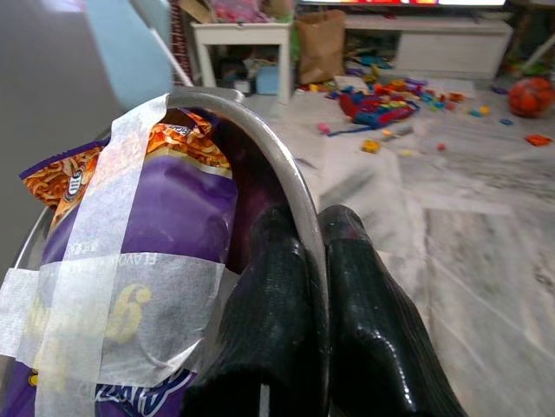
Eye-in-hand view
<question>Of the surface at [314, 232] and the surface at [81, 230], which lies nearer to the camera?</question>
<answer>the surface at [314, 232]</answer>
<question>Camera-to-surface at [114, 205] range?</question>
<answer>about 10.8 centimetres</answer>
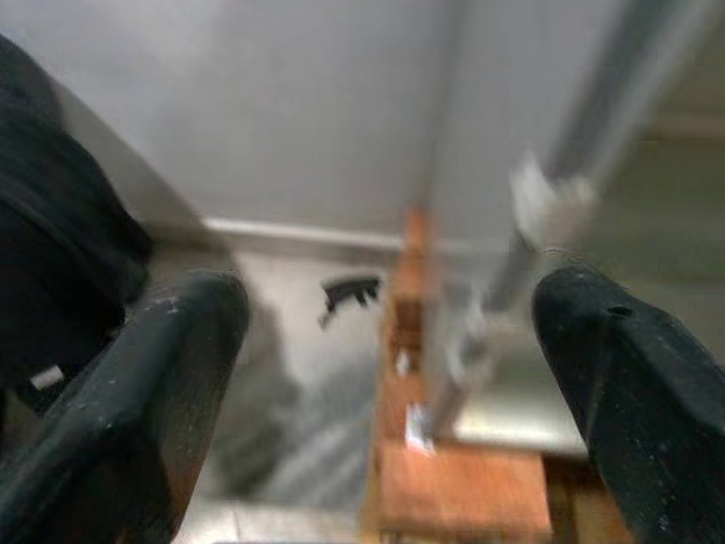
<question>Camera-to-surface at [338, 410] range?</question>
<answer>about 82.0 centimetres</answer>
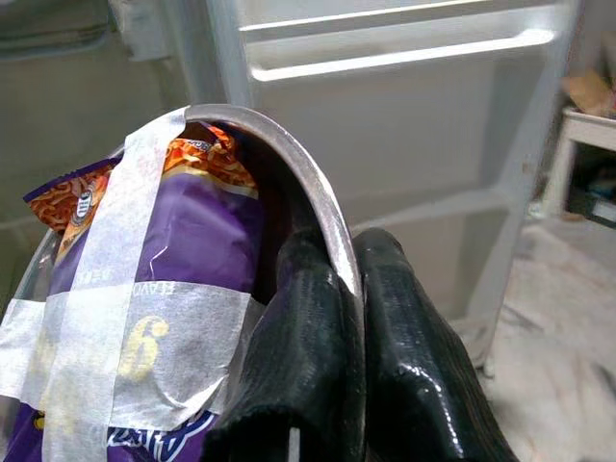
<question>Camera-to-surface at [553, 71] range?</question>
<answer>about 42.6 centimetres</answer>
